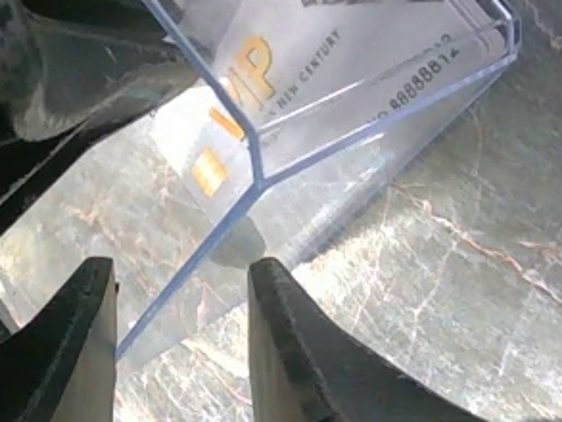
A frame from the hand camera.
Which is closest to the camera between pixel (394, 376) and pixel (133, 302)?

Pixel (394, 376) is in front.

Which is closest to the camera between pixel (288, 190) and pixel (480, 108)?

Pixel (480, 108) is in front.

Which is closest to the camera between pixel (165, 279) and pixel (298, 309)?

Pixel (298, 309) is in front.

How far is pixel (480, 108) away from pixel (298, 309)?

It's about 57 mm.

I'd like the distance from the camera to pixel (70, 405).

That's 82 mm.

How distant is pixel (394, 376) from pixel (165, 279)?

About 160 mm, straight-line.

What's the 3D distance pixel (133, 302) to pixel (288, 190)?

The distance is about 98 mm.

